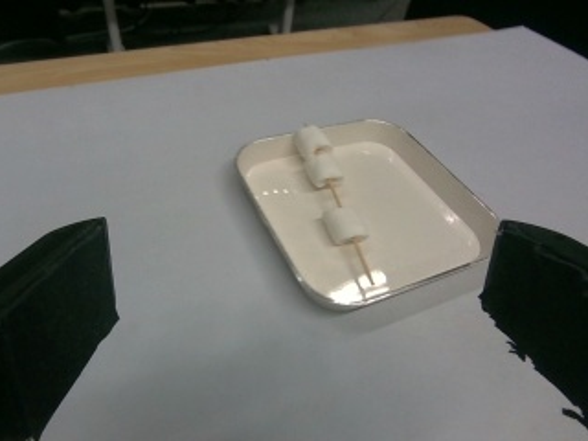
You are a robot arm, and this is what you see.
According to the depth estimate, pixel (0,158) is 271 mm from the camera.
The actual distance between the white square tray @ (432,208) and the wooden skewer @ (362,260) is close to 86 mm.
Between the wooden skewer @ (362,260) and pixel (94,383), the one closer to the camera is pixel (94,383).
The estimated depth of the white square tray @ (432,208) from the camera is 303 mm.
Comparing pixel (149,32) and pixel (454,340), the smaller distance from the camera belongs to pixel (454,340).
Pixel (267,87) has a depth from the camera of 386 mm.
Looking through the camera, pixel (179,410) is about 183 mm away.
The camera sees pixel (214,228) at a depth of 259 mm.
